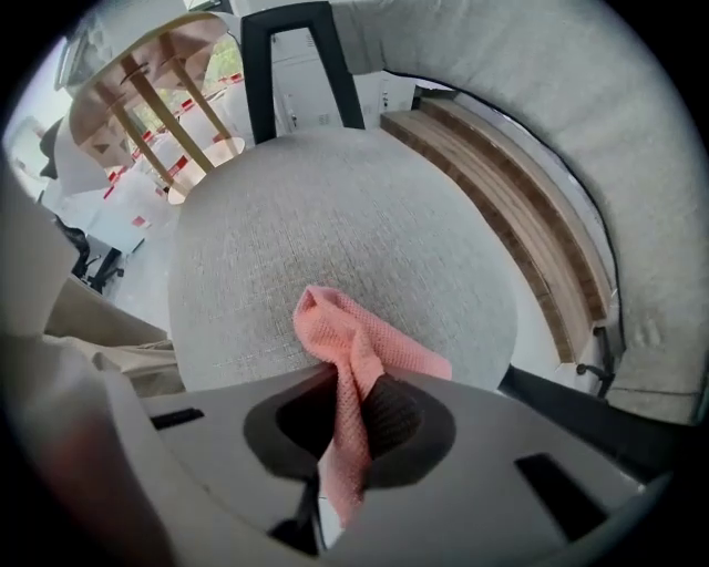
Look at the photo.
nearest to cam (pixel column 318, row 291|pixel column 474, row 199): Pixel column 318, row 291
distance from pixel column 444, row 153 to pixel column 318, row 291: 98.9 cm
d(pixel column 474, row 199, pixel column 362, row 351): 90.3 cm
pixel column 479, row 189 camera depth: 60.7 cm
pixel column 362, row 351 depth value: 9.7 cm
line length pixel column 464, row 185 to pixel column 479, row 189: 7.6 cm
